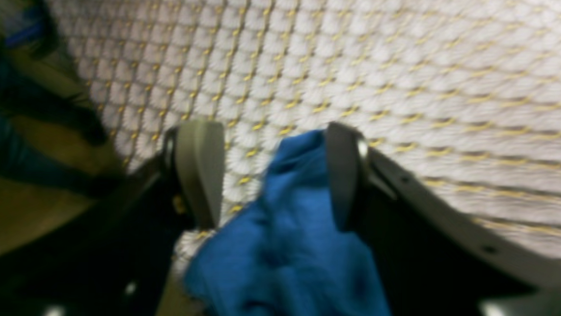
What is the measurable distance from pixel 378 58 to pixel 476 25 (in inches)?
3.69

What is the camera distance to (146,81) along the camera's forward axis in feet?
0.91

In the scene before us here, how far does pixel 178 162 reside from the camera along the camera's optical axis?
0.271 ft

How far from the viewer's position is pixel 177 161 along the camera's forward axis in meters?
0.08

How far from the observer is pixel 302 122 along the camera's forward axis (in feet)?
0.82

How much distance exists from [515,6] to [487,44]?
0.05 metres

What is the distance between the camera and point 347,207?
0.09m

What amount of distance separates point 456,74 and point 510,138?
0.07m

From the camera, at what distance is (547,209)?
212 mm

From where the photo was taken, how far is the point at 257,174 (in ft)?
0.79

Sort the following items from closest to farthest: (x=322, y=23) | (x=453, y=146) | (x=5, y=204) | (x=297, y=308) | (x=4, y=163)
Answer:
(x=297, y=308)
(x=453, y=146)
(x=322, y=23)
(x=4, y=163)
(x=5, y=204)

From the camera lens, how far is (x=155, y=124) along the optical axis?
0.27m

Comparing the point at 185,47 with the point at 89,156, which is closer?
the point at 185,47

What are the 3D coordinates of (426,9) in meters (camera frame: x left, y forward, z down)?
(-0.140, 0.255, -0.142)

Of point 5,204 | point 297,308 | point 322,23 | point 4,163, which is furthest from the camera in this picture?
point 5,204

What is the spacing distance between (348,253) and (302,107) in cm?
13.5

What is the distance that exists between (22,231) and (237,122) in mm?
1362

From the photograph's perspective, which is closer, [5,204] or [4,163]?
[4,163]

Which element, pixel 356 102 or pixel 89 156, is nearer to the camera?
pixel 356 102

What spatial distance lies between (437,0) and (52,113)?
1044 millimetres

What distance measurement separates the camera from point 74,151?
1082 millimetres

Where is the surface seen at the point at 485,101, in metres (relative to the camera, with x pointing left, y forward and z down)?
(-0.179, 0.233, -0.049)

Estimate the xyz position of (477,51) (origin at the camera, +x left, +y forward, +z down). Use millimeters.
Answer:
(-178, 242, -96)
